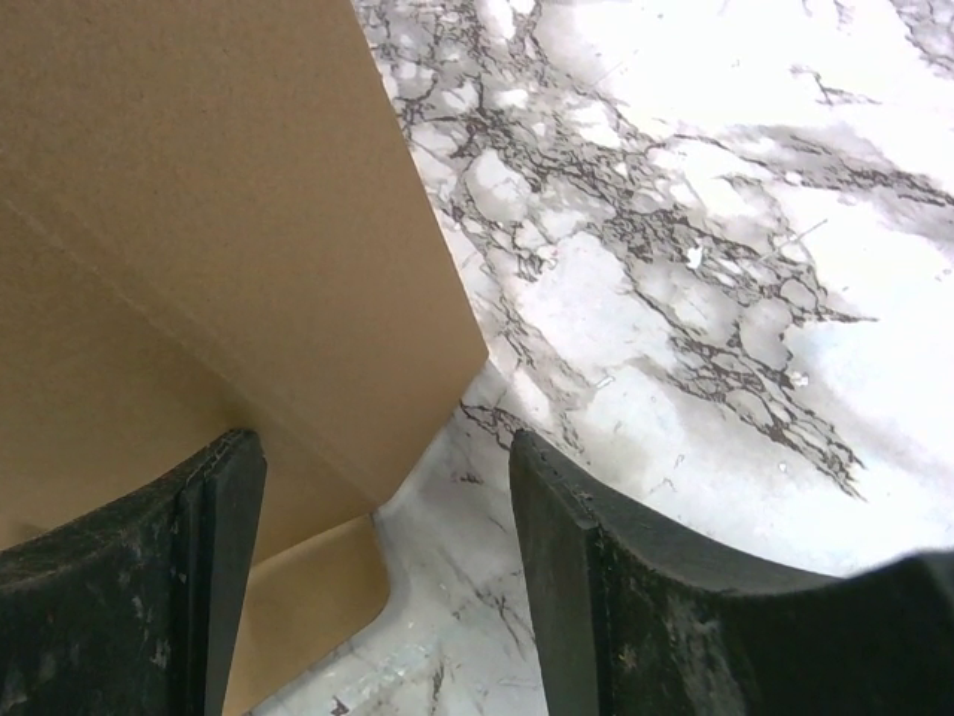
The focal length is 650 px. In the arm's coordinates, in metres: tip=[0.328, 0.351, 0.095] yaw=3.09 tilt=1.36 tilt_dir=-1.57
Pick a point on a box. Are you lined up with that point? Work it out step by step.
Box: pixel (111, 261)
Going straight down, the gripper lands at: (456, 524)
Offset right in the picture ≈ -0.026 m
Offset up in the picture ≈ 0.010 m
Picture right, in the arm's axes = (cos(yaw), sin(yaw)) = (cos(3.09), sin(3.09)) = (-0.999, 0.052)
Picture up, in the arm's axes = (-sin(yaw), cos(yaw)) = (-0.052, -0.999)
Move = offset right × picture right + offset up × picture up = -0.026 × (-0.999, 0.052) + 0.010 × (-0.052, -0.999) = (0.025, -0.011) m
New position = tip + move = (0.328, 0.351) + (0.025, -0.011) = (0.353, 0.340) m
Distance to move = √(0.025² + (-0.011)²) = 0.027 m
Lined up (within 0.02 m)? 0.027 ≥ 0.02, so no
